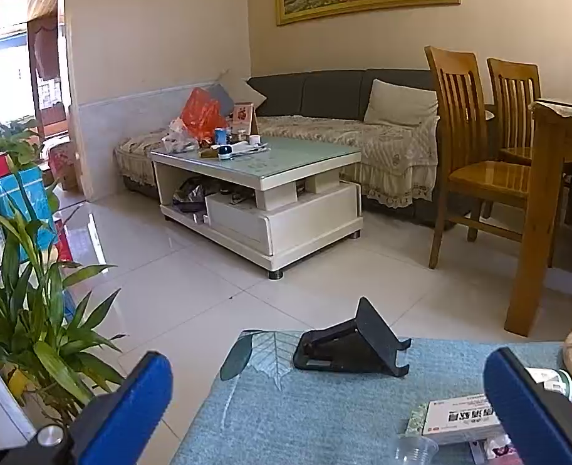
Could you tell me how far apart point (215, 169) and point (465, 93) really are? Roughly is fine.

About 1.1 metres.

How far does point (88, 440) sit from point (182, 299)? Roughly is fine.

About 1.6 metres.

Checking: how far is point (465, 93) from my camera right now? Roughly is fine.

About 1.4 metres.

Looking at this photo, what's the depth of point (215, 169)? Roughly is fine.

About 1.7 metres.

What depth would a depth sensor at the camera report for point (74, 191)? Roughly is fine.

About 3.5 metres.

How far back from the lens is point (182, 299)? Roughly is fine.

About 1.6 metres.

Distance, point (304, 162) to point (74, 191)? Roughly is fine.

About 2.9 metres.

